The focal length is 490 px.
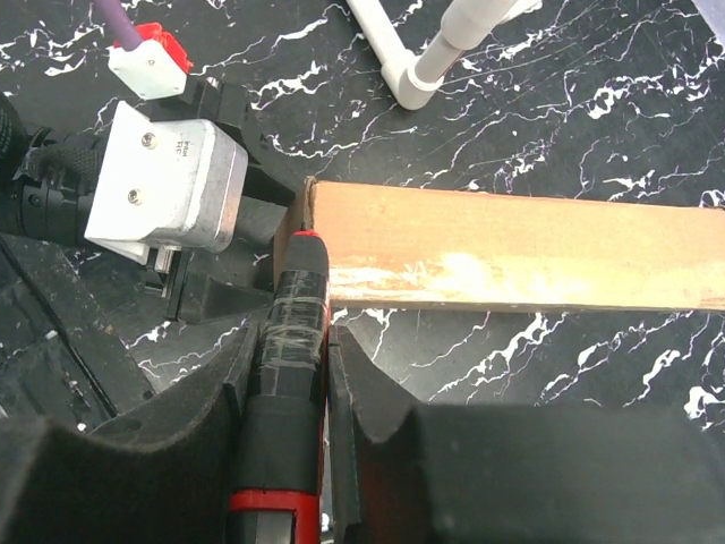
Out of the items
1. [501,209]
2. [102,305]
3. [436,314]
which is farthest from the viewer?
[436,314]

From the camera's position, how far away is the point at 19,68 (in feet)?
1.274

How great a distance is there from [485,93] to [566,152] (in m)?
0.103

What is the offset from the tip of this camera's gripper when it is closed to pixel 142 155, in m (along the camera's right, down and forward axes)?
(-0.054, -0.059, 0.014)

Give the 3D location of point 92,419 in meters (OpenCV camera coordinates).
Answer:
(-0.215, 0.118, 0.370)

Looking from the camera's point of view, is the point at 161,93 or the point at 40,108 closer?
the point at 161,93

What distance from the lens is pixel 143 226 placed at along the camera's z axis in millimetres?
159

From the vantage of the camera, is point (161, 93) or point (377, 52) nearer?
point (161, 93)

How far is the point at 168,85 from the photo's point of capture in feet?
0.516

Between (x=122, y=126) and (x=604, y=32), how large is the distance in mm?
553

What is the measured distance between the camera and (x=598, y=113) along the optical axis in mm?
532

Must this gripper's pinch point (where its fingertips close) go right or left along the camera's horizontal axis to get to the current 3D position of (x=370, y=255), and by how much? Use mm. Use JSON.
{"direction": "right", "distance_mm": 25}

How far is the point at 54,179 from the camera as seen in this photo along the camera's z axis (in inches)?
8.30

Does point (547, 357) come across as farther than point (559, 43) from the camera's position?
No

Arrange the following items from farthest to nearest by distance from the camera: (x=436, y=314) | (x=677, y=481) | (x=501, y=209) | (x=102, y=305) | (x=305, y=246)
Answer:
(x=436, y=314) → (x=102, y=305) → (x=501, y=209) → (x=305, y=246) → (x=677, y=481)

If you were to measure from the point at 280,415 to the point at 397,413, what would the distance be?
0.128 feet

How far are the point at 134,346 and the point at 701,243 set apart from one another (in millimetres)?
401

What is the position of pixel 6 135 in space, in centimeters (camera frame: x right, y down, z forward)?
(-13.3, -5.1, 17.1)

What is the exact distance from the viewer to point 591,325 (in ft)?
1.623

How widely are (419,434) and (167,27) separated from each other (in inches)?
19.09

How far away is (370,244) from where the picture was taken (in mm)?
251

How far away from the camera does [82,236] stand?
0.225 m

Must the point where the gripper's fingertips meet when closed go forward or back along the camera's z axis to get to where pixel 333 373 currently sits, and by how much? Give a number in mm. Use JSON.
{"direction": "back", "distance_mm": 44}

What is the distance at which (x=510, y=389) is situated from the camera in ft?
1.521

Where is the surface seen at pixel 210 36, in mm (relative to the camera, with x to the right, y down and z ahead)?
(-138, -213, 435)

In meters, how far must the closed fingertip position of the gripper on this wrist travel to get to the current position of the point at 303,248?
0.028

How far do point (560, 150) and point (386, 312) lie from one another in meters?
0.248
